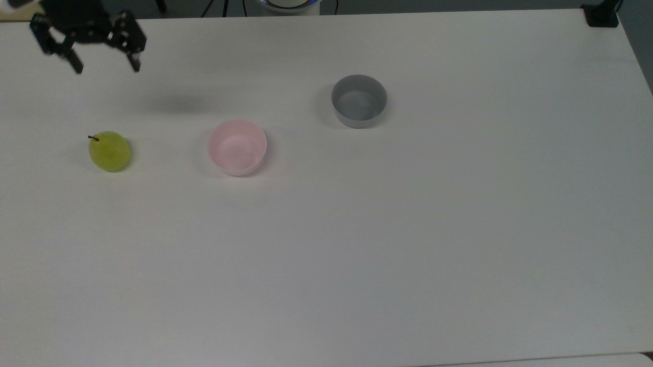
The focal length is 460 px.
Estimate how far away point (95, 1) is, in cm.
61.8
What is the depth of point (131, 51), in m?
0.69
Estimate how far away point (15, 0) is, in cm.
54.2
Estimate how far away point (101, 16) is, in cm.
63.8
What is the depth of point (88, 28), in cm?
64.6
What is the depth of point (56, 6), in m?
0.59
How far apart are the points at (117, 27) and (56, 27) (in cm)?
7.9
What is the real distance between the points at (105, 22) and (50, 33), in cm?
10.2
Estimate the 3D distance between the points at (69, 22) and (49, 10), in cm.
2.6
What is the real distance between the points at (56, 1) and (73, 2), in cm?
1.9
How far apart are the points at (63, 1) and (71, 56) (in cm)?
13.7
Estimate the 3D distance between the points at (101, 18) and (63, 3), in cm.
5.8
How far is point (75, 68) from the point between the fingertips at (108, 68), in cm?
4.8
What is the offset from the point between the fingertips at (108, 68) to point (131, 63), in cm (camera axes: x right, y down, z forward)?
4.6, -0.1, -2.0
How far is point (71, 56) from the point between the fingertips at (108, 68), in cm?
5.4
